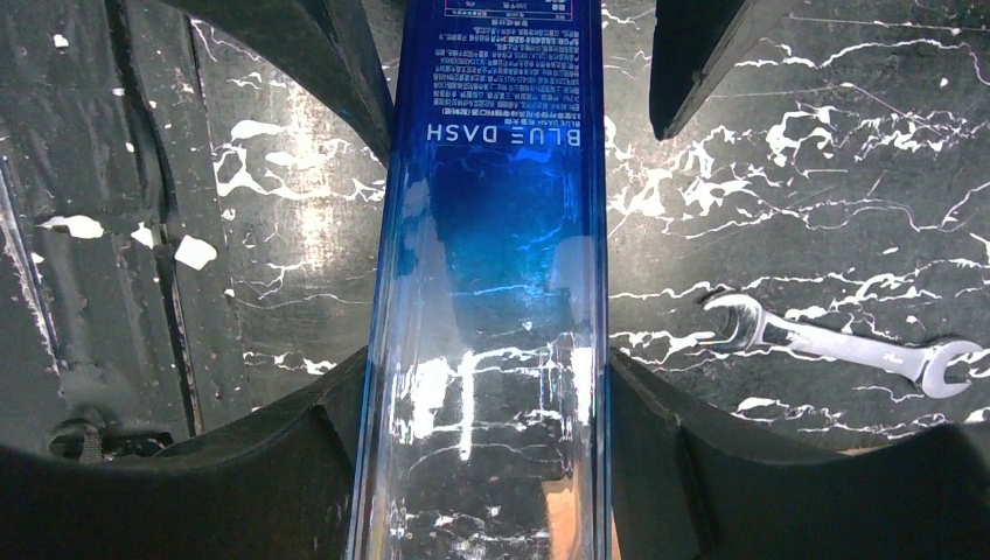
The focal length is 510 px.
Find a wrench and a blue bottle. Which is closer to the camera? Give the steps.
Wrench: pixel (765, 329), depth ≈ 32.9 cm
Blue bottle: pixel (482, 483), depth ≈ 11.4 cm
Depths: 11.4 < 32.9
Closer to the camera: blue bottle
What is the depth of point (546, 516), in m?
0.11
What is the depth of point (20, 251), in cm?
26.5
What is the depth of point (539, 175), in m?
0.13
